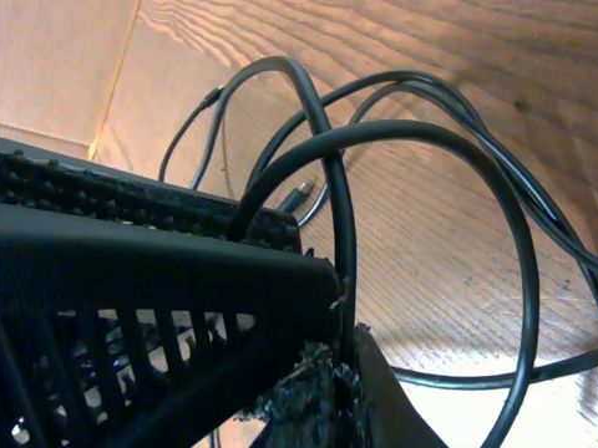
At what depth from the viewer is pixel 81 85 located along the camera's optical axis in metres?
0.741

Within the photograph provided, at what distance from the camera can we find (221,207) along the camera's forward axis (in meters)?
0.099

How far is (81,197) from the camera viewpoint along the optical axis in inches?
3.59

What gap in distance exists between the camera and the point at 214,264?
62mm

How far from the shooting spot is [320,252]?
0.252m

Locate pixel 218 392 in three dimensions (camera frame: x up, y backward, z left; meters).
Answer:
(-0.027, -0.067, 0.013)

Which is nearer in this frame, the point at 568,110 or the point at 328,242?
the point at 568,110

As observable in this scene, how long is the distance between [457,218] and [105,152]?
0.709 m

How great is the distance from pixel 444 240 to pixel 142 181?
0.138 meters

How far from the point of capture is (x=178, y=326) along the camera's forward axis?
0.213 ft

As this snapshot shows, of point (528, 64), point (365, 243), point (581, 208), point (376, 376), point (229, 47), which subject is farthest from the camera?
point (229, 47)

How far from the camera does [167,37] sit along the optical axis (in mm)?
567

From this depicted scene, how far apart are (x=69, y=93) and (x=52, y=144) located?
0.327 ft

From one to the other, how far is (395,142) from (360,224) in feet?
0.163

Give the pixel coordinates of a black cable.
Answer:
(345,249)

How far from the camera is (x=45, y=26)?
26.68 inches

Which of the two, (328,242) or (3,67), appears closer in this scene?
(328,242)

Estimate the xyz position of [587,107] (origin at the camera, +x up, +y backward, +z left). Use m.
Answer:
(0.044, -0.145, -0.110)
